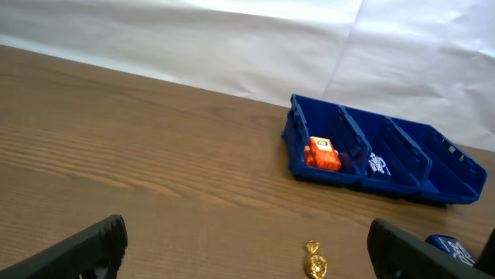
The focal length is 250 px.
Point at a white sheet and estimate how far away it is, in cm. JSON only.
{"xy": [261, 50], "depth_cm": 58.2}
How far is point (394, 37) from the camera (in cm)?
55.6
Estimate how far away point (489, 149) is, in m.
0.698
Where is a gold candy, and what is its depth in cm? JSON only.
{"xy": [315, 260], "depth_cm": 27.2}
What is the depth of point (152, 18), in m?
0.562
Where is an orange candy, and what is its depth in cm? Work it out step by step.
Pixel: (320, 153)
Edges: (305, 149), (337, 156)
Apparent size = √((337 - 305)² + (156 - 149)²) = 33 px
Real size ≈ 5.1 cm
Distance from the camera = focal length × real size / apparent size = 250 × 5.1 / 33 = 38.6 cm
